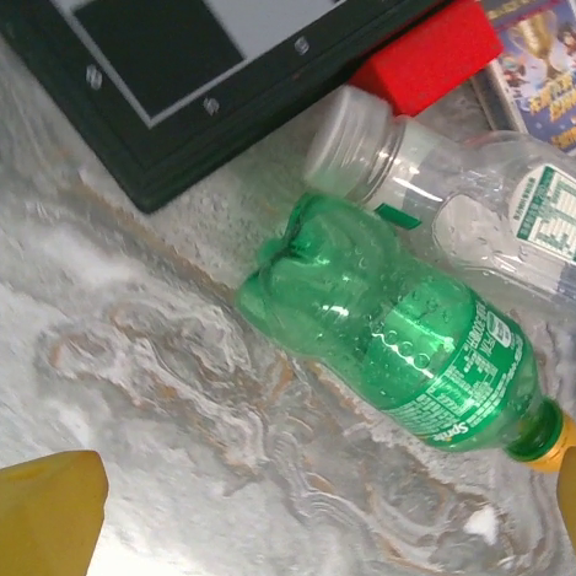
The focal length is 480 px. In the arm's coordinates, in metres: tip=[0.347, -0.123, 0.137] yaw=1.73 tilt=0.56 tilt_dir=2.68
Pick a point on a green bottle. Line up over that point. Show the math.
Green bottle: pixel (337, 291)
Spot straight below the gripper: (232, 377)
Gap right in the picture: about 0.026 m
Gap up in the picture: about 0.036 m
Picture right, in the arm's axes = (cos(yaw), sin(yaw)) = (cos(1.73), sin(1.73)) = (-0.159, 0.987)
Picture up, in the arm's axes = (-sin(yaw), cos(yaw)) = (-0.987, -0.159)
Move = gap right * picture right + gap up * picture up = 0.026 * (-0.159, 0.987) + 0.036 * (-0.987, -0.159) = (-0.040, 0.020) m
Target = tip + move = (0.347, -0.123) + (-0.040, 0.020) = (0.307, -0.103) m
Distance to move = sqrt((-0.040)^2 + 0.020^2) = 0.045 m
Lined up to begin with (within 0.02 m)? 0.045 >= 0.02, so no
